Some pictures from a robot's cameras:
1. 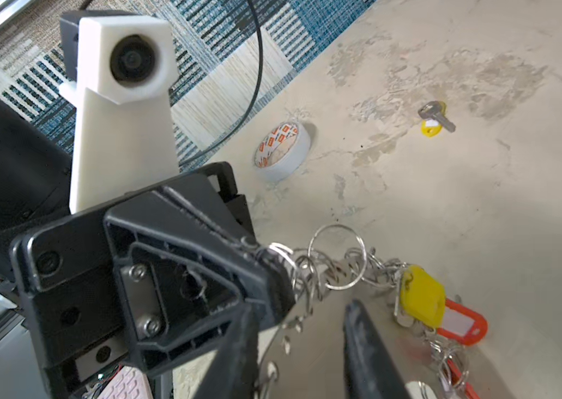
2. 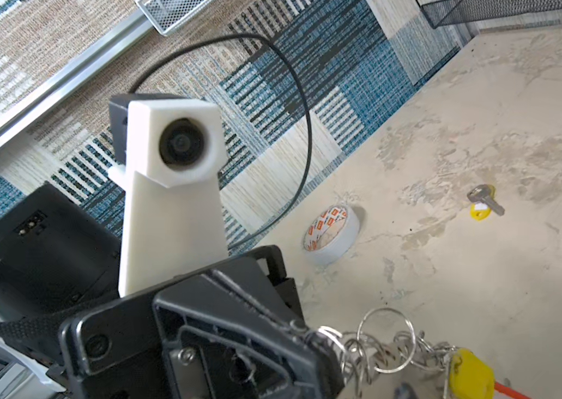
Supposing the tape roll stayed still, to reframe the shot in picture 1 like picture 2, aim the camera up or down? up
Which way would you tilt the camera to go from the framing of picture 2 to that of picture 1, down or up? down
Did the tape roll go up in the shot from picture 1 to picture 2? no
